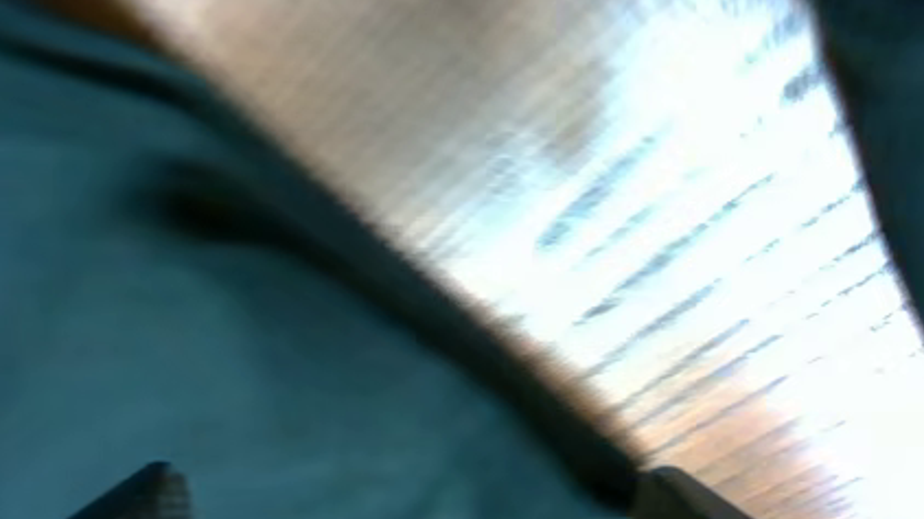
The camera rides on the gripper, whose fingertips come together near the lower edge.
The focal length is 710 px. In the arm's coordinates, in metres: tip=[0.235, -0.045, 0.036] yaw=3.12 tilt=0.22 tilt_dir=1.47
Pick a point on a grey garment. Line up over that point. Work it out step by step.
Grey garment: at (53, 296)
Going straight down, the gripper lands at: (415, 277)
Offset right in the picture ≈ -0.071 m
Offset up in the picture ≈ -0.008 m
Picture right, in the arm's axes = (cos(yaw), sin(yaw)) = (cos(3.12), sin(3.12)) = (-1.000, 0.022)
Picture up, in the arm's axes = (-sin(yaw), cos(yaw)) = (-0.022, -1.000)
Move = offset right × picture right + offset up × picture up = -0.071 × (-1.000, 0.022) + (-0.008) × (-0.022, -1.000) = (0.071, 0.006) m
New position = tip + move = (0.235, -0.045) + (0.071, 0.006) = (0.306, -0.039) m
Distance to move = √(0.071² + 0.006²) = 0.071 m
Already lined up (within 0.02 m)? 0.071 ≥ 0.02, so no
